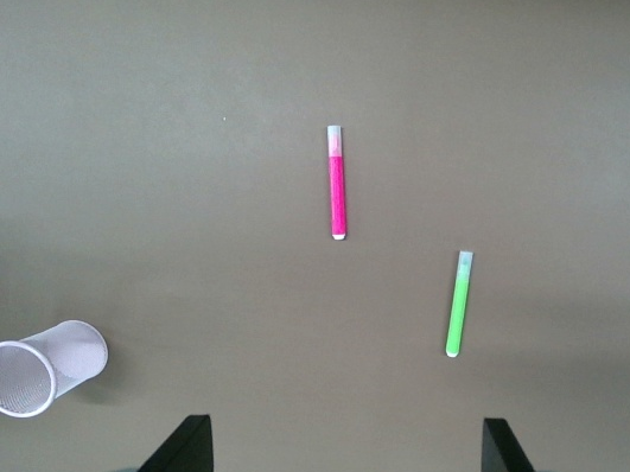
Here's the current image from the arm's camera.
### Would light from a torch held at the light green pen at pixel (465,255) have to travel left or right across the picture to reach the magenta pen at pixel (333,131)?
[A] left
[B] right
A

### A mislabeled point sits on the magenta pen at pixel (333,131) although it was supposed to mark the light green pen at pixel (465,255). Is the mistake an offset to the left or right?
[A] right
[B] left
B

